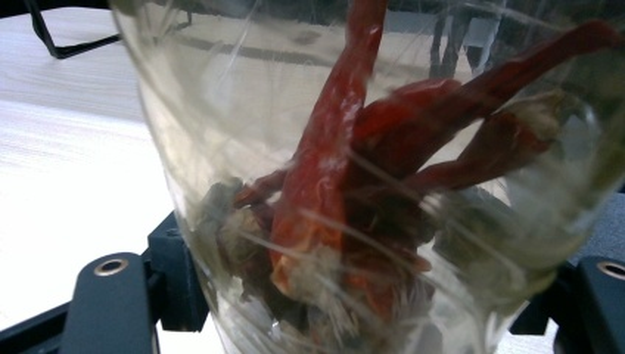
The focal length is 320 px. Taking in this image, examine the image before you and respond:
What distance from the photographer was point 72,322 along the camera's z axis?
5.0 centimetres

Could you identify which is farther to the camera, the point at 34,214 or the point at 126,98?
the point at 126,98

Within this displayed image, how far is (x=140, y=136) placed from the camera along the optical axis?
0.831 feet

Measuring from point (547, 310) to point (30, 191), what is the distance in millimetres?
264

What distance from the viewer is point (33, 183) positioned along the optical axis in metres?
0.206

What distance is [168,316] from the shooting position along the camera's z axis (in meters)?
0.070

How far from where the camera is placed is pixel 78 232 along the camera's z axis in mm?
173

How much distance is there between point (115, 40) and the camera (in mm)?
469

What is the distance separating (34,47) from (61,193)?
37.9cm

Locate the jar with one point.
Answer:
(353,183)

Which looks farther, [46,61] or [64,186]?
[46,61]

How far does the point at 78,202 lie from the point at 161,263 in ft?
0.539

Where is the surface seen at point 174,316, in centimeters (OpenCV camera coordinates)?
(-3.0, 3.1, 7.0)

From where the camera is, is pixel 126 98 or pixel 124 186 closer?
pixel 124 186

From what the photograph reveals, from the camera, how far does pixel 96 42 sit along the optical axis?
44.6cm

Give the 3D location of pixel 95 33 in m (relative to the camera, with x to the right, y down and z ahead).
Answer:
(-0.343, -0.227, 0.502)

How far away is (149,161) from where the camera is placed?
227 millimetres

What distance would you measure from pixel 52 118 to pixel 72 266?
0.188m
